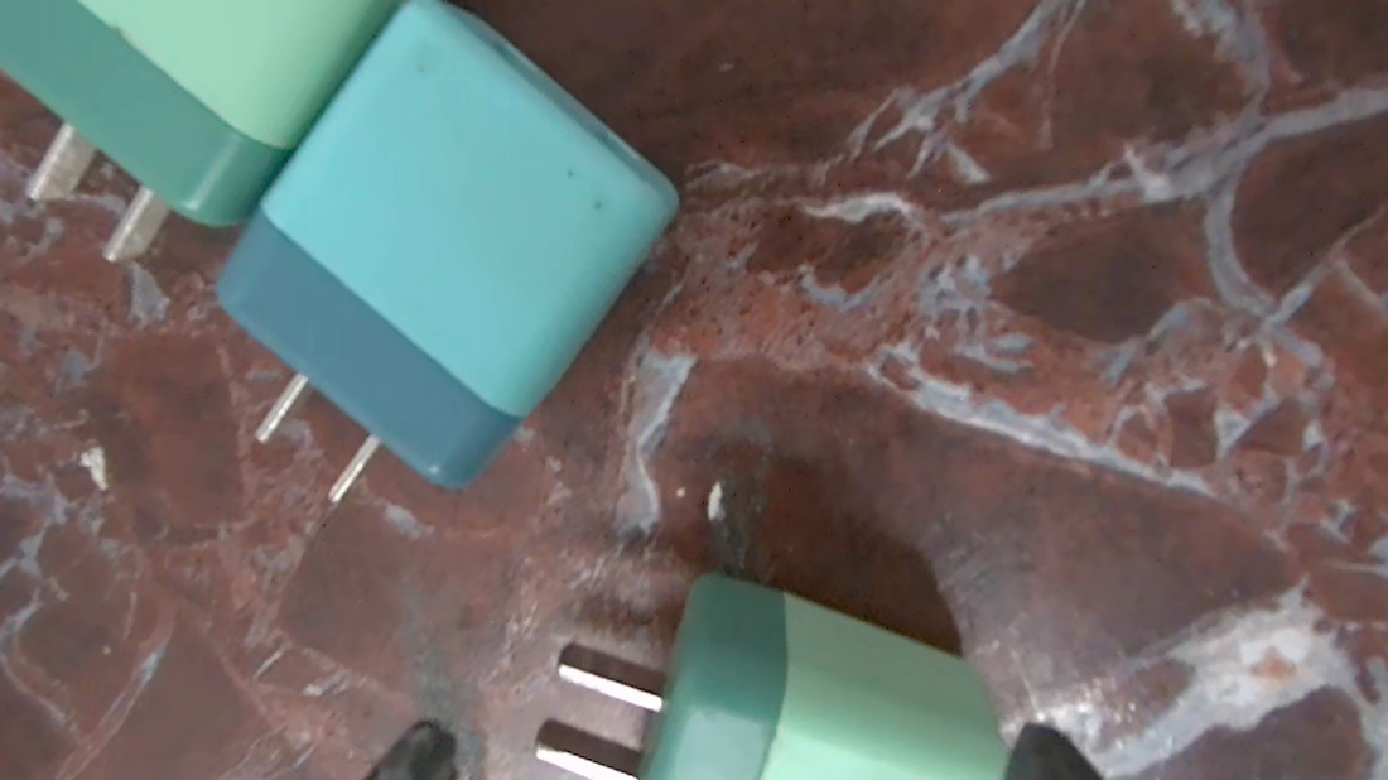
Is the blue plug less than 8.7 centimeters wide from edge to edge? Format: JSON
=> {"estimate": true}
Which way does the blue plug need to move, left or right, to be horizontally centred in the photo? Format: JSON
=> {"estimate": "right"}
